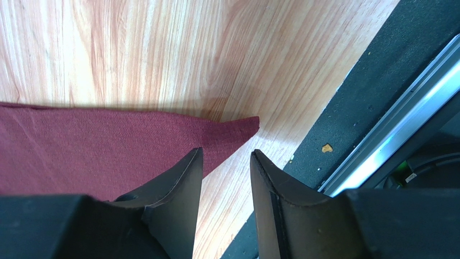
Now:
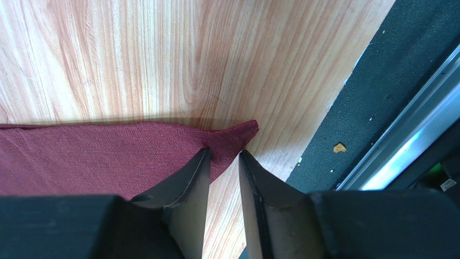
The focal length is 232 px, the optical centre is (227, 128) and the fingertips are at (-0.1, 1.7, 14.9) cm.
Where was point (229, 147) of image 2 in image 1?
[232, 139]
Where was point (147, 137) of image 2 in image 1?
[155, 126]
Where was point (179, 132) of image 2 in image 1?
[187, 123]
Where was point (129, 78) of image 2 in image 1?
[151, 69]
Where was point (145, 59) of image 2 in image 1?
[169, 55]
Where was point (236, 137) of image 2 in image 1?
[240, 131]
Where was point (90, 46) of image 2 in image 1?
[119, 38]
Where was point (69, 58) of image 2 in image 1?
[97, 47]
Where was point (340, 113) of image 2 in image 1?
[330, 117]
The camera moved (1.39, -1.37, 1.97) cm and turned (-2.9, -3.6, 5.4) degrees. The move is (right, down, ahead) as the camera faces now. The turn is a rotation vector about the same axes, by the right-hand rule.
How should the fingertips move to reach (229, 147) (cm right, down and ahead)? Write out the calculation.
Same point in image 1: (232, 139)
Lens distortion: small
Without the rotation = (232, 139) rotated by (2.9, 3.6, -5.4) degrees = (247, 126)
Disparity in y = 126 - 147 = -21 px
Pixels from centre = 126 - 128 = -2 px
Depth = (focal length × move down - pixels from centre × move ahead) / disparity = (232 × (-1.37) - (-2) × 1.97) / (-21) = (-317.84 - (-3.94)) / (-21) = -313.9 / (-21) = 14.9 cm
Right of the camera = (x - centre x) × depth / focal length = (229 - 227) × 14.9 / 232 = 0.1 cm
Down from the camera = (y - centre y) × depth / focal length = (147 - 128) × 14.9 / 232 = 1.2 cm
From the fingertips = (right, down, depth) - fingertips = (0.1, 1.2, 14.9) - (-0.1, 1.7, 14.9) = (0.2, -0.5, 0.0) cm
Would closing now pinch that exact spot? yes
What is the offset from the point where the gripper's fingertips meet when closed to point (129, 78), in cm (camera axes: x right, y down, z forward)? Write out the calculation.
Same point in image 1: (151, 69)
Lens distortion: small
Without the rotation = (151, 69) rotated by (2.9, 3.6, -5.4) degrees = (160, 64)
Disparity in x = 160 - 129 = 31 px
Pixels from centre = 160 - 227 = -67 px
Depth = (focal length × move right - pixels from centre × move ahead) / disparity = (232 × 1.39 - (-67) × 1.97) / 31 = (322.48 - (-131.99)) / 31 = 454.47 / 31 = 14.7 cm
Right of the camera = (x - centre x) × depth / focal length = (129 - 227) × 14.7 / 232 = -6.2 cm
Down from the camera = (y - centre y) × depth / focal length = (78 - 128) × 14.7 / 232 = -3.2 cm
From the fingertips = (right, down, depth) - fingertips = (-6.2, -3.2, 14.7) - (-0.1, 1.7, 14.9) = (-6.1, -4.9, -0.2) cm
Would closing now pinch that exact spot? no
